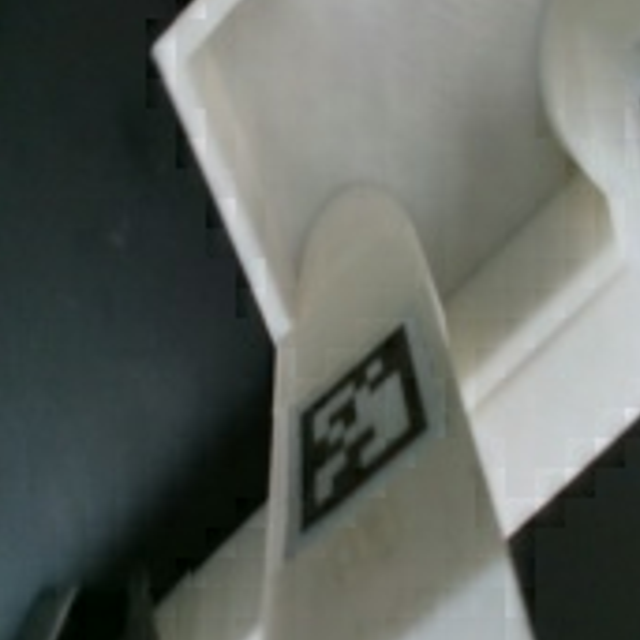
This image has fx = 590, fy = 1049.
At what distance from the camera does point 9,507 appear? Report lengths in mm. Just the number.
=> 162
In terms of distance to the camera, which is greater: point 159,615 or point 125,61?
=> point 159,615
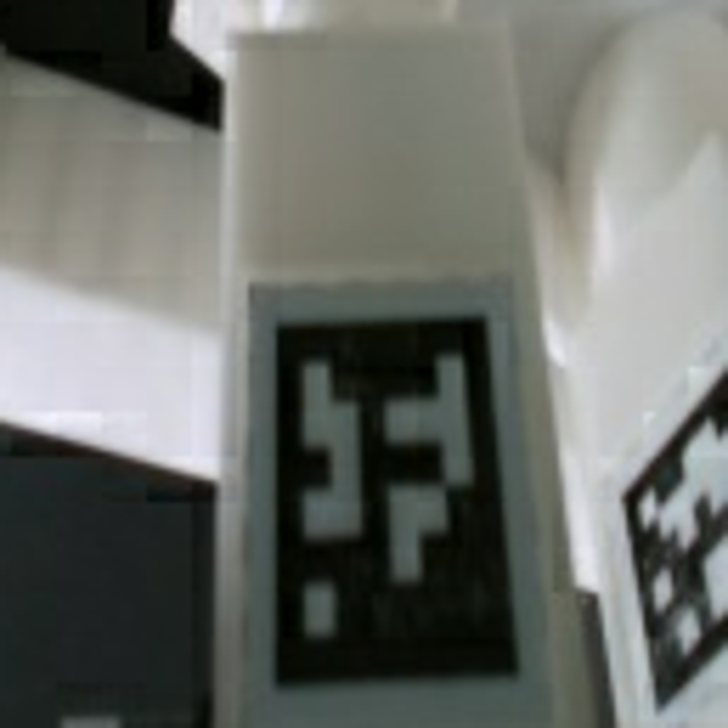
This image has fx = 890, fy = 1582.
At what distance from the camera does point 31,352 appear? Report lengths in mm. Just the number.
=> 141
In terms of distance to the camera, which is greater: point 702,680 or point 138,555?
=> point 138,555
